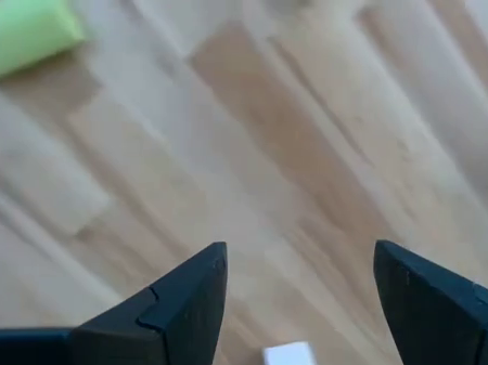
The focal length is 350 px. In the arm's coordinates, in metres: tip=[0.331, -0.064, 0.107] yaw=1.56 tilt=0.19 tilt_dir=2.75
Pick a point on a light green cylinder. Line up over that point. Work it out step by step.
Light green cylinder: pixel (10, 33)
Going straight down, the gripper lands at: (274, 192)
Error right in the image ≈ -0.131 m
Error up in the image ≈ 0.086 m
Image right, in the arm's axes = (cos(yaw), sin(yaw)) = (cos(1.56), sin(1.56)) = (0.011, 1.000)
Image up, in the arm's axes = (-sin(yaw), cos(yaw)) = (-1.000, 0.011)
Move = error right · image right + error up · image up = -0.131 · (0.011, 1.000) + 0.086 · (-1.000, 0.011) = (-0.087, -0.130) m
Target = tip + move = (0.331, -0.064) + (-0.087, -0.130) = (0.244, -0.194) m
Length of the move = √((-0.087)² + (-0.130)²) = 0.156 m
Lined up already (within 0.02 m)? 0.156 ≥ 0.02, so no
